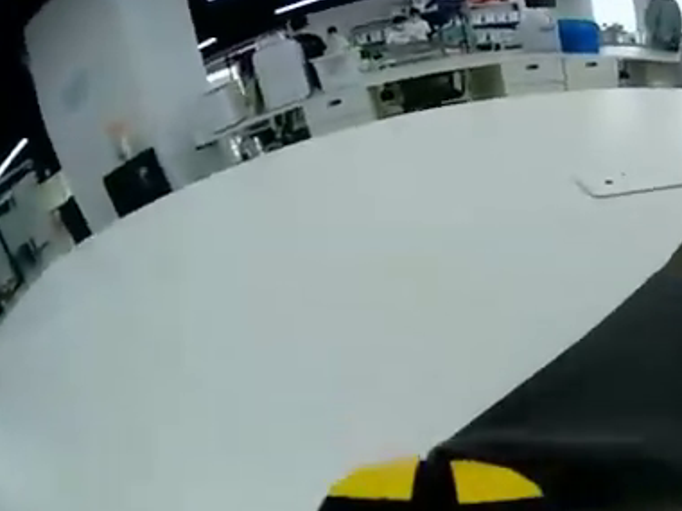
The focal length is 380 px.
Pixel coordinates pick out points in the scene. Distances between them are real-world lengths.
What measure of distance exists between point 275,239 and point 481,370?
1.051 feet

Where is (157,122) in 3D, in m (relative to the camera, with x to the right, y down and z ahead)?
(-1.222, -0.863, 2.135)

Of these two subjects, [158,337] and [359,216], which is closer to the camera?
[158,337]

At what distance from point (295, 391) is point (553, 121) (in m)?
0.619

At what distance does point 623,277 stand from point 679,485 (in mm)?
165

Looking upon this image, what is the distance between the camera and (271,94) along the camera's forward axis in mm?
2117

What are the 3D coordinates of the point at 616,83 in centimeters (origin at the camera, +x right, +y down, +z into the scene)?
(163.1, -117.8, 174.2)

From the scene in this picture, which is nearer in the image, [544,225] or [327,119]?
[544,225]

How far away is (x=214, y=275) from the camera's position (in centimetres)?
44.1

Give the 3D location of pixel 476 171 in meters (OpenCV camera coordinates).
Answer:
(0.168, -0.111, 0.452)

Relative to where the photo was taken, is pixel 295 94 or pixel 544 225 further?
pixel 295 94

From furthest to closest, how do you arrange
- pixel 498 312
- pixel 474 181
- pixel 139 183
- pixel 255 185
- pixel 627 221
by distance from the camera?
pixel 139 183 > pixel 255 185 > pixel 474 181 > pixel 627 221 > pixel 498 312

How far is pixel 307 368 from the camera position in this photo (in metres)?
0.254

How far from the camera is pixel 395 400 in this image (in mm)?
206

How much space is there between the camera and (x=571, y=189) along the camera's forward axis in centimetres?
34.6

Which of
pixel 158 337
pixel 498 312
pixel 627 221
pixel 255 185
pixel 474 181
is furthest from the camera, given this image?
pixel 255 185

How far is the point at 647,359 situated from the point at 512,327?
0.295 ft

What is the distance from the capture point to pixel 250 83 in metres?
2.188

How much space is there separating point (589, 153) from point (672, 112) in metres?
0.387

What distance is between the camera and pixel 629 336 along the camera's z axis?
0.168m

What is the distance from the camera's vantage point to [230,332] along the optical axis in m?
0.325

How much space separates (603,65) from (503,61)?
67.3cm

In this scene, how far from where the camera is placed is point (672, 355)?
0.142 metres
